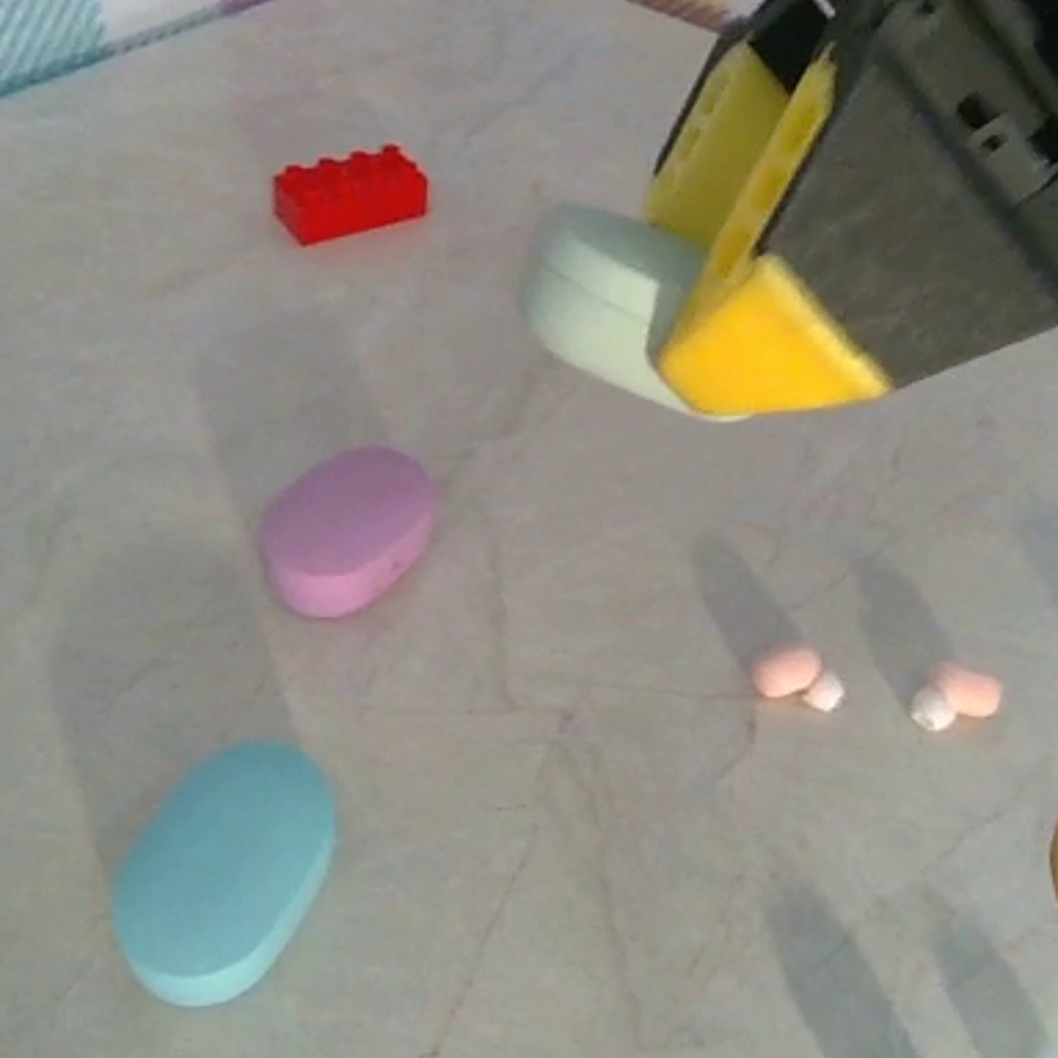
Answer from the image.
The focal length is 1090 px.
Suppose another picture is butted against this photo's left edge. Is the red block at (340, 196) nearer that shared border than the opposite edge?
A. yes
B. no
A

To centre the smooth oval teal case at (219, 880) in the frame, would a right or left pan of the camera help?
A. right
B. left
B

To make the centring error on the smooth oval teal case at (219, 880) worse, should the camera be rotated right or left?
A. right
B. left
A

